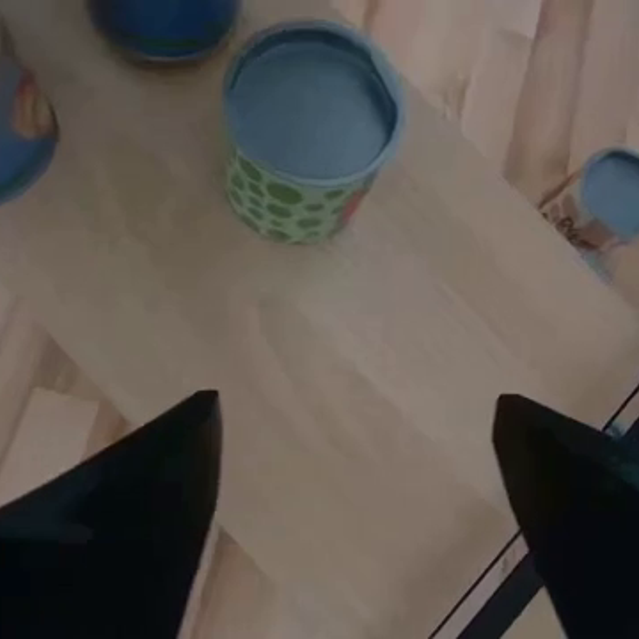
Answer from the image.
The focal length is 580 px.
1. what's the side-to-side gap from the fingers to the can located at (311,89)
Left: 1.3 cm
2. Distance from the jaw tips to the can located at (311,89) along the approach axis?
Approximately 12.3 cm
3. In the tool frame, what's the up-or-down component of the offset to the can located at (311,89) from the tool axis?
Up: 6.4 cm
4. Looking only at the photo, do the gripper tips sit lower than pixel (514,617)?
No
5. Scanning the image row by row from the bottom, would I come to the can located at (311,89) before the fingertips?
No
